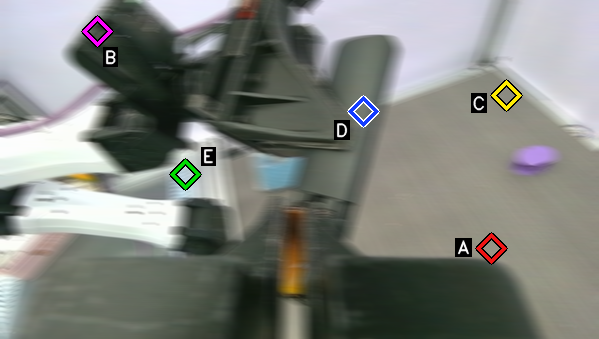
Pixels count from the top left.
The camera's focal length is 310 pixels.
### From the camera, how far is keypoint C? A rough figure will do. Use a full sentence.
The estimated depth of keypoint C from the camera is 695 mm.

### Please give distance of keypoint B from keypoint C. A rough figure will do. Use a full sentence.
The direct distance between keypoint B and keypoint C works out to 786 mm.

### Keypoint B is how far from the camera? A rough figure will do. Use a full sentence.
The camera is separated from keypoint B by 210 mm.

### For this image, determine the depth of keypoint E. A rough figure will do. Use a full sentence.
The distance from the camera to keypoint E is 719 mm.

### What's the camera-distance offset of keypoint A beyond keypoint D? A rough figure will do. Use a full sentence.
The additional distance from the camera to keypoint A, beyond keypoint D, is 345 mm.

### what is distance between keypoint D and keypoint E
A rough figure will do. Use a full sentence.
The distance of keypoint D from keypoint E is about 639 mm.

